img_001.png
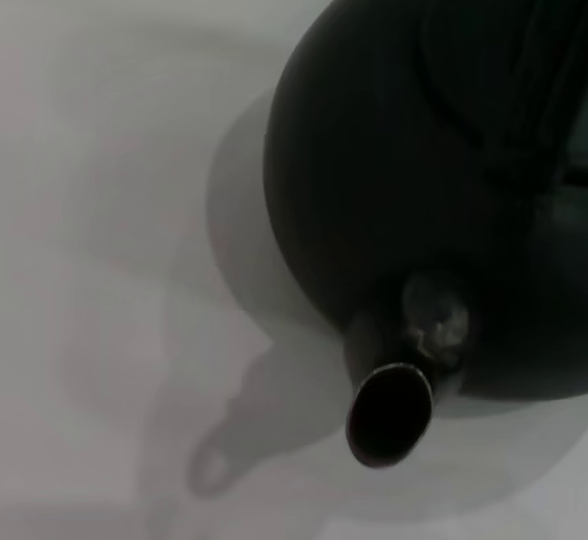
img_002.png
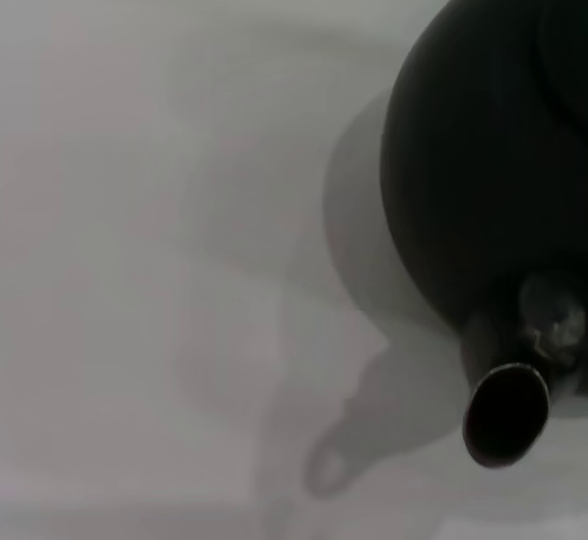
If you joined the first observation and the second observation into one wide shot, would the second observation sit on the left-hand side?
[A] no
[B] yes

B

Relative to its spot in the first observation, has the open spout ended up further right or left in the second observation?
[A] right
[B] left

A

